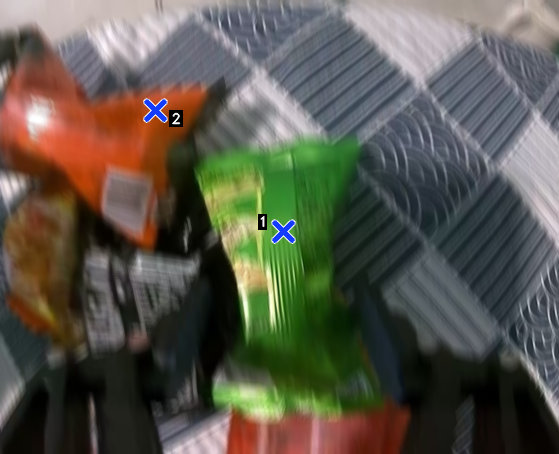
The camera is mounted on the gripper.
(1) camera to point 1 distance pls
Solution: ~101 millimetres
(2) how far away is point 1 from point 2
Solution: ~77 millimetres
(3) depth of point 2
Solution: ~113 millimetres
